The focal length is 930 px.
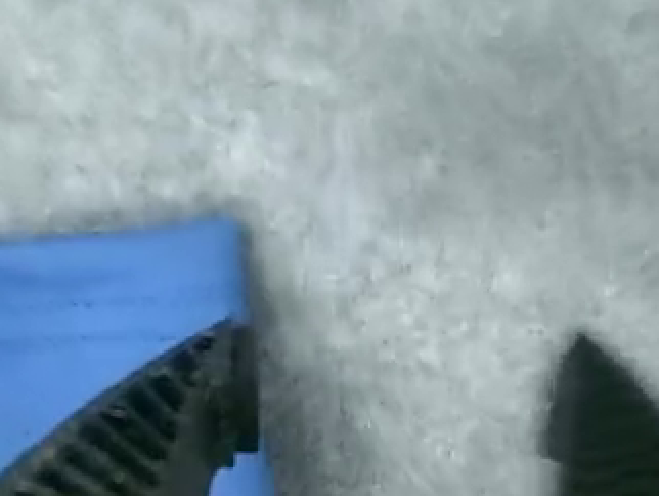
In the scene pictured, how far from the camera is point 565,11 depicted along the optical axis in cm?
13.6

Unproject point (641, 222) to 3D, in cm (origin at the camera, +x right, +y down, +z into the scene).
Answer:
(5.0, -0.4, 15.0)

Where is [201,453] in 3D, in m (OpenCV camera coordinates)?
(-0.016, 0.025, 0.114)

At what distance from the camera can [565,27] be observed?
137mm

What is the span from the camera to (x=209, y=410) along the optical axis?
4.57 inches

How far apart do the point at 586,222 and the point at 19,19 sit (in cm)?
9.4

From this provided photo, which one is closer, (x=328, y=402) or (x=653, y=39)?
(x=653, y=39)

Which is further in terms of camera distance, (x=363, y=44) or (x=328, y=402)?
(x=328, y=402)

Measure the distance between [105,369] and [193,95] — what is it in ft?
0.151

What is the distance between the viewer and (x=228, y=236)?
14.9 centimetres

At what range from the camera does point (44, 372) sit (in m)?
0.149

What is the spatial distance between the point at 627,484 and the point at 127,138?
89mm

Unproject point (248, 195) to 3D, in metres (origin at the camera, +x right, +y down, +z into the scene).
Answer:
(-0.013, -0.008, 0.149)

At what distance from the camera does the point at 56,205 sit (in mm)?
150

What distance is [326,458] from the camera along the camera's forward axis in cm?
17.2

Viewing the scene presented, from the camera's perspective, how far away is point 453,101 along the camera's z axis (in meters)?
0.142

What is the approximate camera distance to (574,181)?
14.8 centimetres

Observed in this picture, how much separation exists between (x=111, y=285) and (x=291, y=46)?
0.155 ft

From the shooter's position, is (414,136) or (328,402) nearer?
(414,136)
